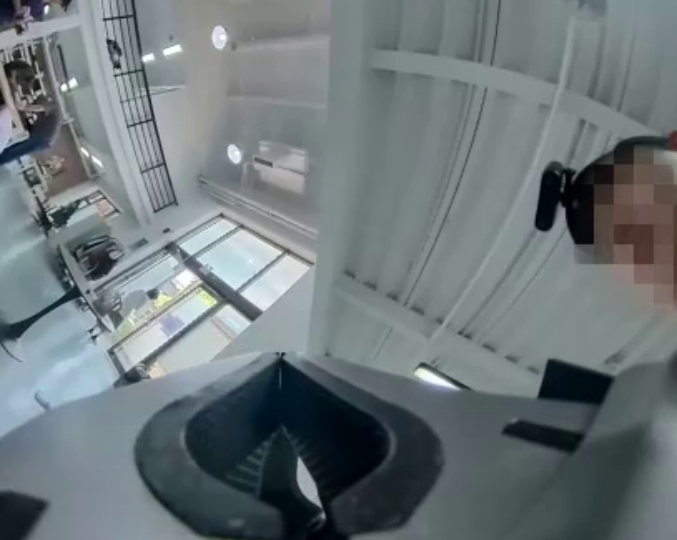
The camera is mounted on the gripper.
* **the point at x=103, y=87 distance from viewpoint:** 3.0 meters
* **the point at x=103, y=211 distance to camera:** 5.2 meters
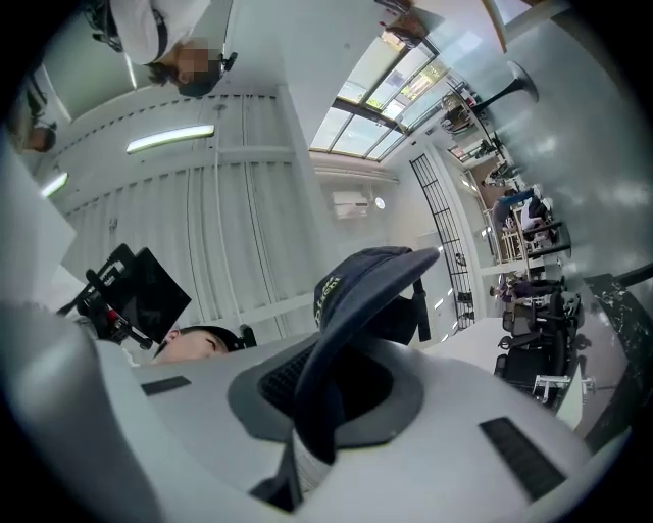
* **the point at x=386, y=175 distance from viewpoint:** 6.4 meters
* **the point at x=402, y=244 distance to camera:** 6.8 meters
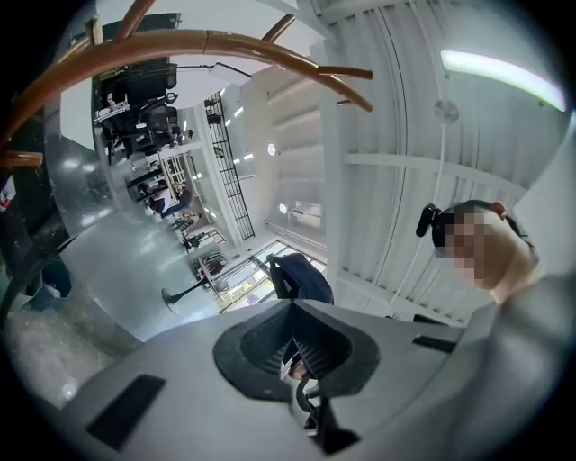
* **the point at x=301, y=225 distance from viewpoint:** 6.9 meters
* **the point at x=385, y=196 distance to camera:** 1.5 meters
